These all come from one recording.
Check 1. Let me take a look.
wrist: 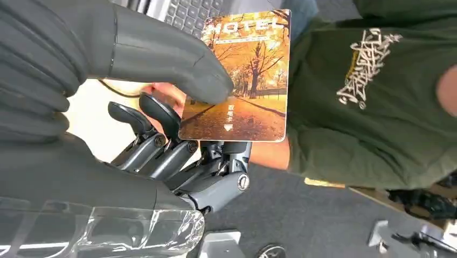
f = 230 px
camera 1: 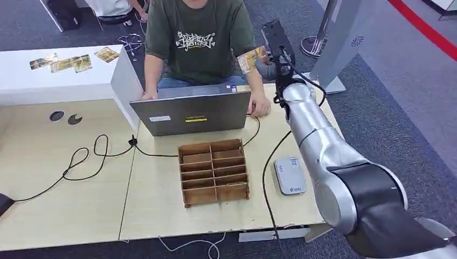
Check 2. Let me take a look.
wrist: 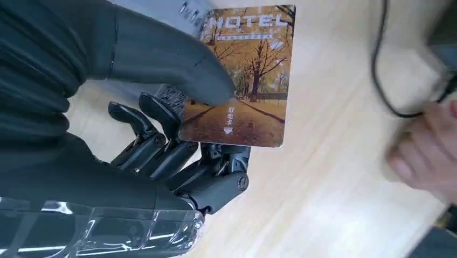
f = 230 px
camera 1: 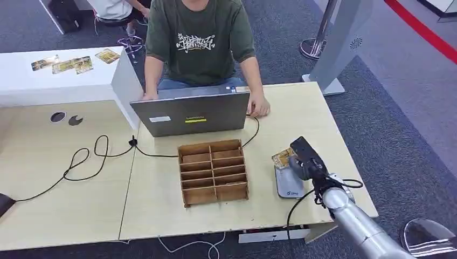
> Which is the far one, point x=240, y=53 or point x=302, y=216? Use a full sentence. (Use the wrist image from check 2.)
Between point x=240, y=53 and point x=302, y=216, the more distant from the lens is point x=302, y=216.
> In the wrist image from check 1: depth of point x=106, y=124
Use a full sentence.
Point x=106, y=124 lies at roughly 38.5 centimetres from the camera.
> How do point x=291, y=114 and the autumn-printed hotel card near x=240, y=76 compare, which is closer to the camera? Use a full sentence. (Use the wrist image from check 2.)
In the depth comparison of point x=291, y=114 and the autumn-printed hotel card near x=240, y=76, the closer one is the autumn-printed hotel card near x=240, y=76.
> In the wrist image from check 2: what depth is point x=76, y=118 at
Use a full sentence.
Along the camera's viewing axis, point x=76, y=118 is 17.4 centimetres out.
